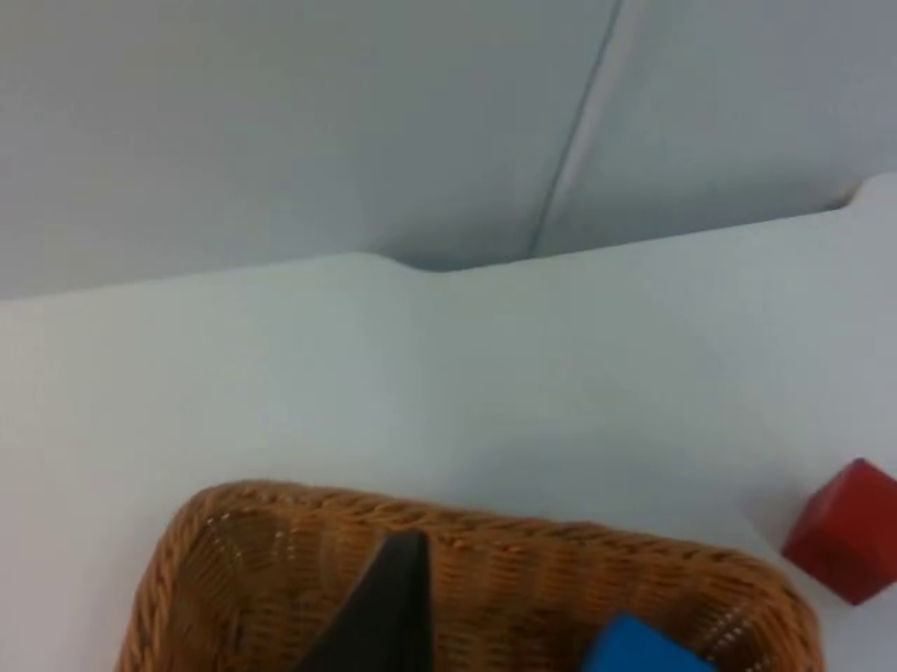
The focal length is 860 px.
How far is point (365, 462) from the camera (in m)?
0.473
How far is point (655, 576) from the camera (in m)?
0.403
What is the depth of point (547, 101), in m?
0.508
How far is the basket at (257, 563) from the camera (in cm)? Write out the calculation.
Physical size ≈ 28.3 cm
Edge pixels: (143, 576), (784, 576)
Size in pixels = 784 - 143 = 641 px
Distance from the camera = focal length × physical size / size in pixels = 860 × 28.3 / 641 = 38.0 cm
